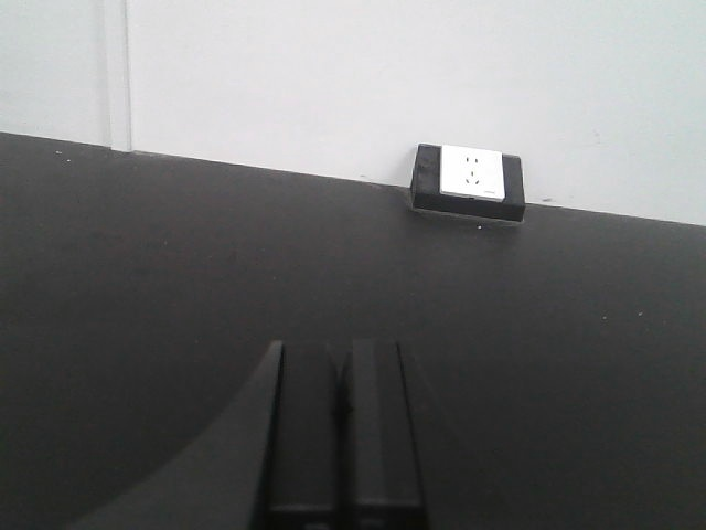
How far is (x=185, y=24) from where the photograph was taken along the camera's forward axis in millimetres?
728

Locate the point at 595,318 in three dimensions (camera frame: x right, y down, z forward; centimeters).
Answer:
(23.7, 7.3, 51.1)

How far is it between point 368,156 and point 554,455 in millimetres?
520

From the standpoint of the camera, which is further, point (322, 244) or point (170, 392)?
point (322, 244)

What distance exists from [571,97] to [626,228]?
0.629ft

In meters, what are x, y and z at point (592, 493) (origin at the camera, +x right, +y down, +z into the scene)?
(0.148, 0.148, 0.322)

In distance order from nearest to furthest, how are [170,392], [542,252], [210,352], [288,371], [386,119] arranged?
[288,371]
[170,392]
[210,352]
[542,252]
[386,119]

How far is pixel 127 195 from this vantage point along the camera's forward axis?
0.642 m

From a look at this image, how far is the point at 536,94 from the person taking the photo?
2.435 ft

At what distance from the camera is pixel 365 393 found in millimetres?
96

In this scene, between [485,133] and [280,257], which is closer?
[280,257]

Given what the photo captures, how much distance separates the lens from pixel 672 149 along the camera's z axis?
0.765 meters

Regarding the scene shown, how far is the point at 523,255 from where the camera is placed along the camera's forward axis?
623 millimetres

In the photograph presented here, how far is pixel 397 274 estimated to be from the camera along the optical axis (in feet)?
1.788

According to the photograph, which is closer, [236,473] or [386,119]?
[236,473]

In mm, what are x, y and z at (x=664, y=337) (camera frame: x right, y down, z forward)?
(292, 88, 495)

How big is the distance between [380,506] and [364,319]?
1.279 feet

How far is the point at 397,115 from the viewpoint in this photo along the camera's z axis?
0.763 metres

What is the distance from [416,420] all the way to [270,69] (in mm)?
714

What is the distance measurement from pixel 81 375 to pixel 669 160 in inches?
30.60

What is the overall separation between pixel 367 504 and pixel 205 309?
0.390 meters

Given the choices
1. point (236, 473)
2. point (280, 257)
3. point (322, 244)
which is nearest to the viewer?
point (236, 473)

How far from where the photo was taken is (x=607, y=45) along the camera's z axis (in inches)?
28.07
